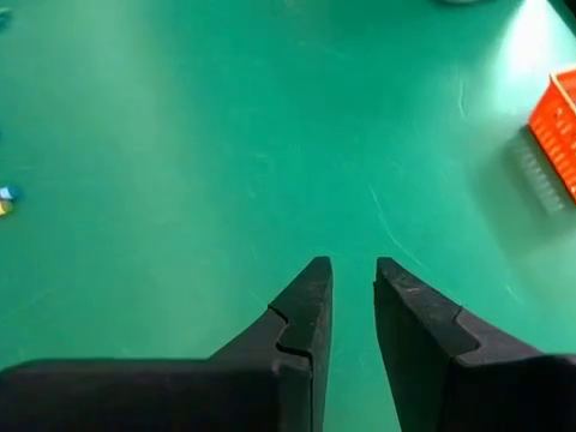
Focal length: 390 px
the spot at (x=283, y=295) camera range (centimetres): 8
dist the spot at (x=226, y=59) to the spot at (x=283, y=295) (centimetres): 30
foreground pick, the spot at (x=271, y=269) vs the spot at (x=441, y=363): spot at (x=441, y=363)
nearer of the spot at (x=451, y=19) and the spot at (x=281, y=190): spot at (x=281, y=190)
the spot at (x=45, y=67) depth value (centimetres): 32
camera-to-spot at (x=226, y=59) distance (centimetres): 34
